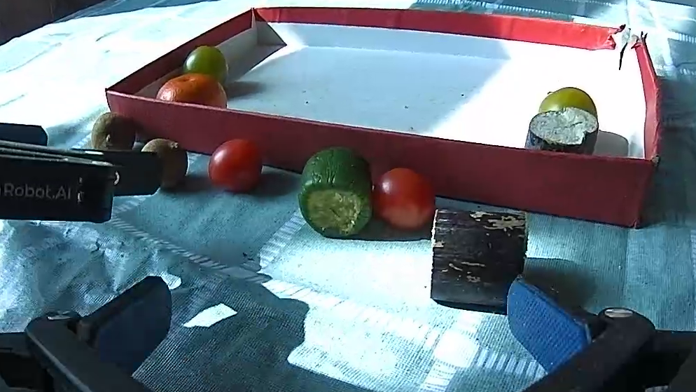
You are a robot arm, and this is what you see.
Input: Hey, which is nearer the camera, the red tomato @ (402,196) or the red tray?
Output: the red tomato
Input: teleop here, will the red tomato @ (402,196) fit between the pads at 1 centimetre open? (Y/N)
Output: N
